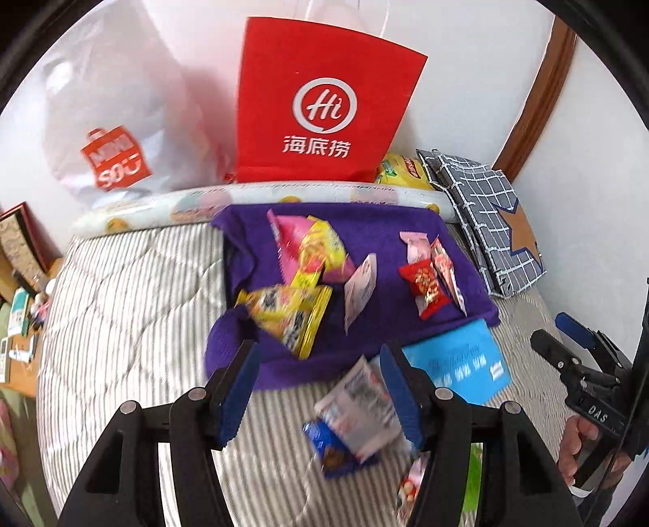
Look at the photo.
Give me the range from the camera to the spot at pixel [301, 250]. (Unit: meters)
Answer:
roughly 0.248 m
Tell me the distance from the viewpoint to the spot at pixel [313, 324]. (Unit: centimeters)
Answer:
roughly 23.4 cm
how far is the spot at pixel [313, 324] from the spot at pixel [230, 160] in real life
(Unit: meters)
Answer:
roughly 0.313 m
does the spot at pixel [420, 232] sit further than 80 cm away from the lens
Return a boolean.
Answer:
false
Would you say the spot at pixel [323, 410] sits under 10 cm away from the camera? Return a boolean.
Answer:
false
